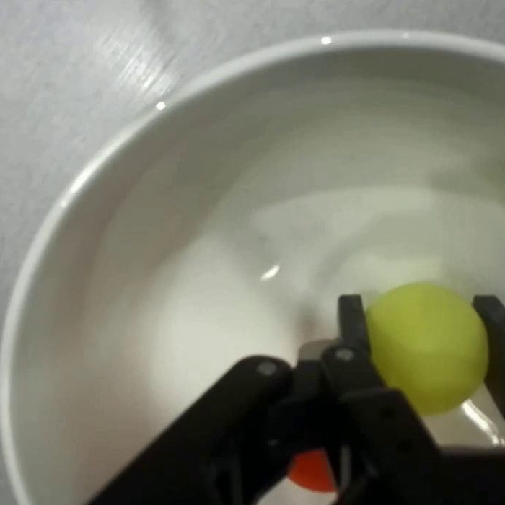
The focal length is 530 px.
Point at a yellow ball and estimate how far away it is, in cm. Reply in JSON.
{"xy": [427, 353], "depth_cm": 14.5}
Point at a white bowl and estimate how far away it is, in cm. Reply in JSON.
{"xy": [388, 42], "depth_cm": 10.1}
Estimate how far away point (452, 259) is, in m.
0.174
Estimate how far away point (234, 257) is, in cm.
17.4
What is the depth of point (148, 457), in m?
0.092
